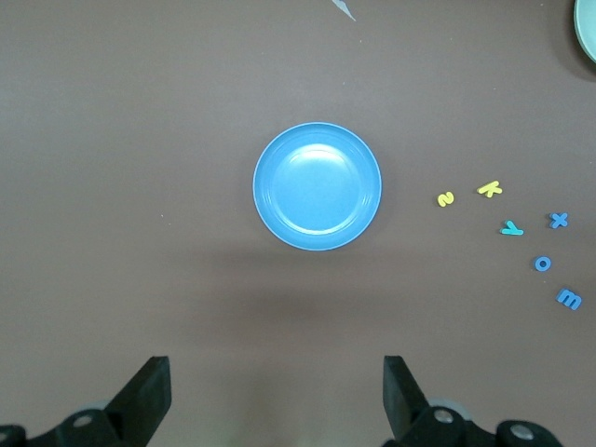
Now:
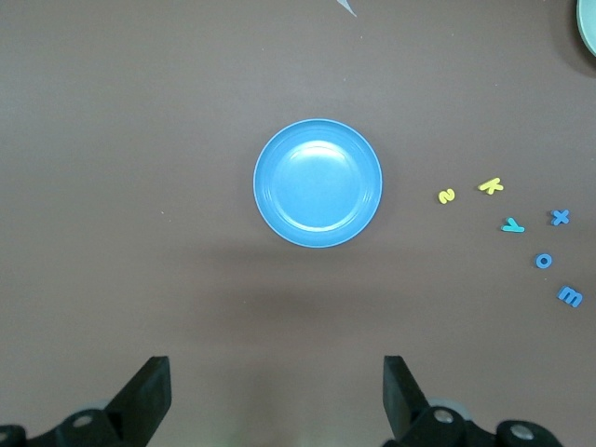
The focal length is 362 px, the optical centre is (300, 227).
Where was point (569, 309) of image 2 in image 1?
[568, 312]
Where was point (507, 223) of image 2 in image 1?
[506, 226]
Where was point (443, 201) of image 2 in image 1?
[442, 204]
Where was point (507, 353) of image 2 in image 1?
[506, 356]
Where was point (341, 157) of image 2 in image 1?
[340, 161]
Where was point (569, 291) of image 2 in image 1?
[568, 294]
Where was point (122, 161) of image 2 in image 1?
[122, 164]
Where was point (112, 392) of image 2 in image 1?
[111, 395]
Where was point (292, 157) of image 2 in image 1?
[292, 160]
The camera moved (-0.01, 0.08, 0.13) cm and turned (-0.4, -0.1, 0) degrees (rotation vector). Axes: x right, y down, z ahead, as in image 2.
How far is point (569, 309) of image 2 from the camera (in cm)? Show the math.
Same point in image 1: (568, 312)
Lens distortion: small
Without the rotation = (568, 312) rotated by (0.4, 0.1, 0) degrees = (569, 309)
Shift in x = 569 - 569 = 0 px, too small to triangulate
Estimated depth: about 60.4 cm
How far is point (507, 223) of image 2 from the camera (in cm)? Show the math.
Same point in image 1: (506, 226)
Lens distortion: small
Without the rotation = (506, 226) rotated by (0.4, 0.1, 0) degrees = (507, 223)
Shift in x = 507 - 507 = 0 px, too small to triangulate
Estimated depth: about 58.1 cm
